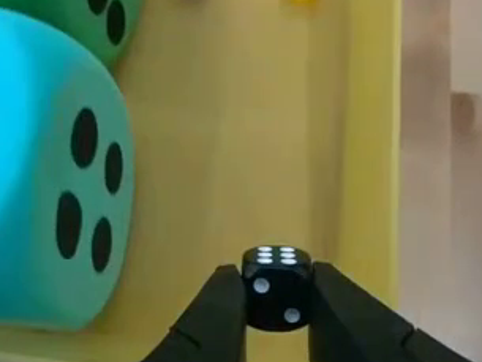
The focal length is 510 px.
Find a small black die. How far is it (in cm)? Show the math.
Location: (275, 263)
Edges: (277, 247), (277, 331)
Apparent size = 331 − 247 = 84 px
Physical size ≈ 1.5 cm
Distance = focal length × physical size ÷ apparent size = 510 × 1.5 ÷ 84 = 9.1 cm
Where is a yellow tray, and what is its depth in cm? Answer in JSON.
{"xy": [256, 78], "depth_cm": 20.2}
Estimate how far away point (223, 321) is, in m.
0.077
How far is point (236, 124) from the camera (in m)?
0.196
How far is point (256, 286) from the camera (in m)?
0.093
